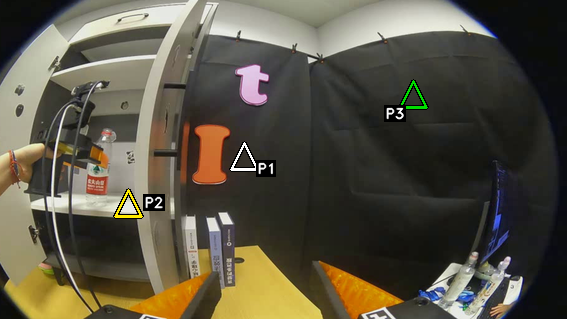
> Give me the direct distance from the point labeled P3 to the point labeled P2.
~1.130 m
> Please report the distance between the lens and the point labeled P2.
It's about 0.412 m away.
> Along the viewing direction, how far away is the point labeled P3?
Estimated at 0.681 m.
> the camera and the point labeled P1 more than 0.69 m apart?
Yes
